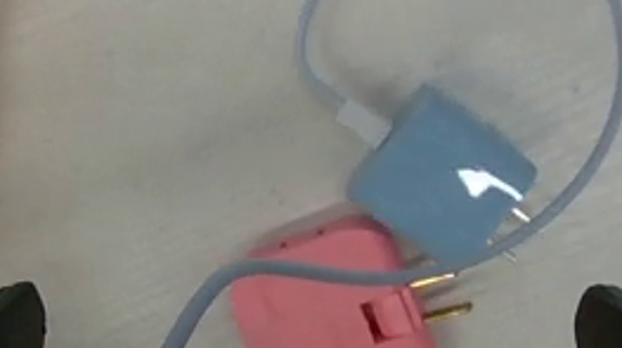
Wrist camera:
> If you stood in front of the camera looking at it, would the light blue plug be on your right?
No
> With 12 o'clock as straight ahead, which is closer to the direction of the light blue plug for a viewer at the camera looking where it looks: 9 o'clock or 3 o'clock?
3 o'clock
